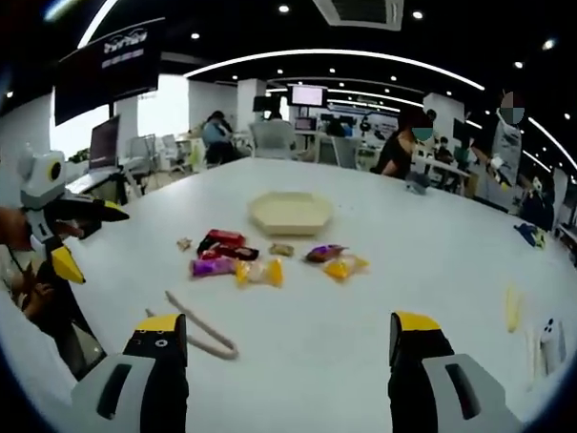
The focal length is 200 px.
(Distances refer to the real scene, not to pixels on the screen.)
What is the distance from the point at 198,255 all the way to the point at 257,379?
0.810 feet

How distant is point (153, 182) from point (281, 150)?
2929 millimetres

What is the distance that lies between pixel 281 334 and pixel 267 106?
4.117 meters

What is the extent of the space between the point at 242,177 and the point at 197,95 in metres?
5.624

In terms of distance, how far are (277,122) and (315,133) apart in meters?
1.056

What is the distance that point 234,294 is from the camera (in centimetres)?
27.3

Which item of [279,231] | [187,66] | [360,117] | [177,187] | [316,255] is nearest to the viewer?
[316,255]

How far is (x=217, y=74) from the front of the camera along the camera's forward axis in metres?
4.743

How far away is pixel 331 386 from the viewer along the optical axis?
0.499 feet

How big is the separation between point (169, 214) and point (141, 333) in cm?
51.8

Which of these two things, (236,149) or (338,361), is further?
(236,149)

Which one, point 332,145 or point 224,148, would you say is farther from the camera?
point 224,148

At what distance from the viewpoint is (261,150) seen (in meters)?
2.092

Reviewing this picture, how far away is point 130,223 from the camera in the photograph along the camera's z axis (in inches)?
17.26

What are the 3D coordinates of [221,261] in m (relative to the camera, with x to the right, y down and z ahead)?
(-0.110, 0.075, 0.315)

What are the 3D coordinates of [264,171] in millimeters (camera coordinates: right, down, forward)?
(-113, -215, 935)

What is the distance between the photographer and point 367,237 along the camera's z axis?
1.416 feet

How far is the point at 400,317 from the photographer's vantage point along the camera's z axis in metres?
0.091

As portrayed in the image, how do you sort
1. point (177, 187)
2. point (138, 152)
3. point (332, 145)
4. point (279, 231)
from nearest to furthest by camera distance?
point (279, 231) → point (177, 187) → point (332, 145) → point (138, 152)

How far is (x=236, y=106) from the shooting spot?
19.172 ft

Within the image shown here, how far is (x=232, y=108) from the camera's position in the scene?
19.201ft

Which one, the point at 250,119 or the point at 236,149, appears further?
the point at 250,119

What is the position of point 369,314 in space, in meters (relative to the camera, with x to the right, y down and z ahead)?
(0.114, 0.136, 0.243)
